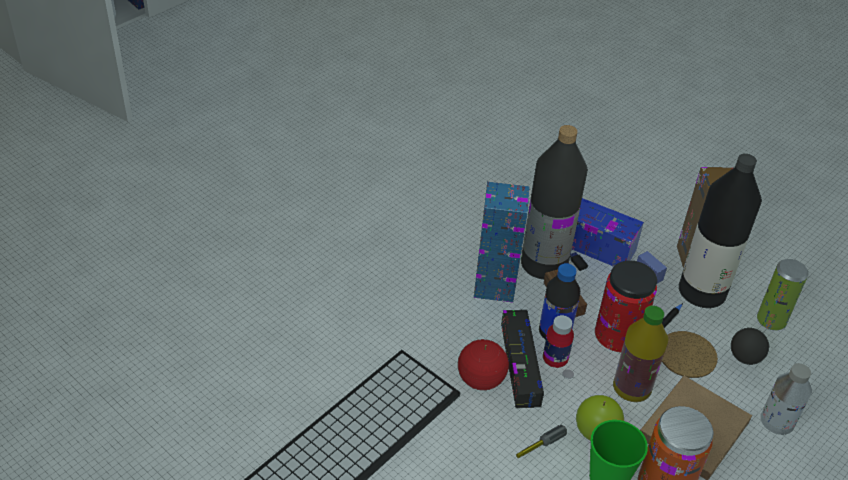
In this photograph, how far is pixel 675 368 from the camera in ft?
5.857

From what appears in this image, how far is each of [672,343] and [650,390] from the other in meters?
0.132

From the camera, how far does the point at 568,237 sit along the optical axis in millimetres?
1861

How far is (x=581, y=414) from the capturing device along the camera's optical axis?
1.648 meters

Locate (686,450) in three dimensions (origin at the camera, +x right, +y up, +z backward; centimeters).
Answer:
(37.0, -29.7, -149.1)

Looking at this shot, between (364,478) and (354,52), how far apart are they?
1132 millimetres

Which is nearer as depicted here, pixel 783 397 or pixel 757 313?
pixel 783 397

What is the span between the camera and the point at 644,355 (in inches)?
65.04

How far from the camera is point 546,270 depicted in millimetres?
1907

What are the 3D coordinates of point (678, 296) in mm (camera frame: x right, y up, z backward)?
(460, -102, -1910)

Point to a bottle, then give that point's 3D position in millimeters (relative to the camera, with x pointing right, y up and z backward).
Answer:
(558, 342), at (221, -168, -1735)

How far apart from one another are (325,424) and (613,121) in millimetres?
992

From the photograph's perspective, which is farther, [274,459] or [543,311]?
[543,311]

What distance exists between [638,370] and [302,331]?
0.566 metres

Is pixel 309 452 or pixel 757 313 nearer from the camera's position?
pixel 309 452

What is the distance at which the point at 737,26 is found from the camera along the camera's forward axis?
256.0 centimetres

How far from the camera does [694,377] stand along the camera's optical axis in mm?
1776

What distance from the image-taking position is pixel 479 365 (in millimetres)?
1687
